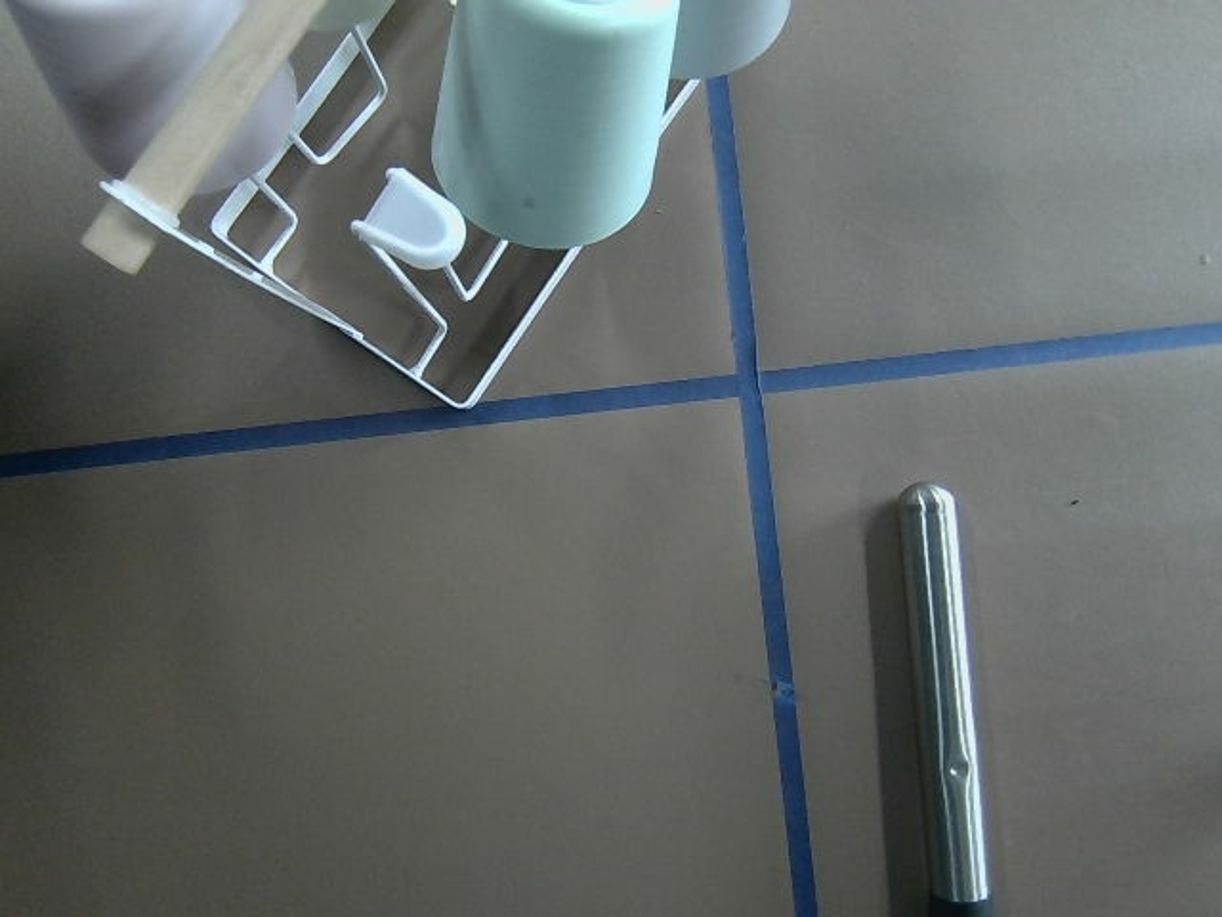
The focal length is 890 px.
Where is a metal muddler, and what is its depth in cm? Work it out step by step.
Pixel: (957, 845)
Edges: (919, 701), (973, 697)
Apparent size = sqrt((973 - 919)^2 + (701 - 697)^2) = 54 px
Actual size: about 2.1 cm
Depth = focal length * actual size / apparent size = 890 * 2.1 / 54 = 34.6 cm
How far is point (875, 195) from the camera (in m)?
0.383
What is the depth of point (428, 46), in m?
0.378
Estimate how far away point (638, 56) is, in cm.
23.6
